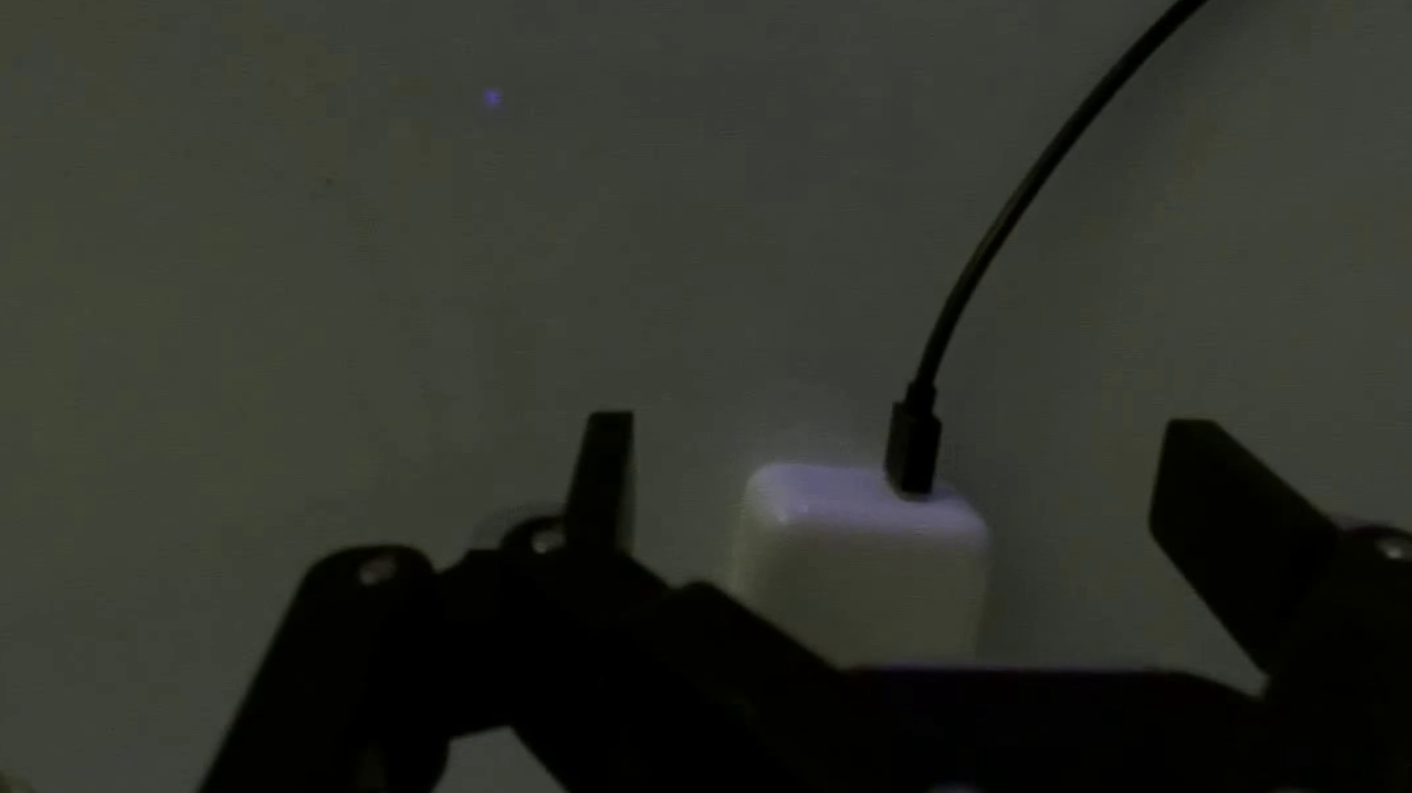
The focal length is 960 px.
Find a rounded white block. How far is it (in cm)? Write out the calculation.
Position in the image: (862, 560)
Edges: (732, 540), (986, 590)
Apparent span = sqrt((986 - 732)^2 + (590 - 540)^2) = 259 px
True span ≈ 4.8 cm
Depth = focal length * true span / apparent span = 960 * 4.8 / 259 = 17.8 cm
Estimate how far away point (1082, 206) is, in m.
0.191
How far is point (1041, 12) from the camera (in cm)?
18.2
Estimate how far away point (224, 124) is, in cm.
17.1
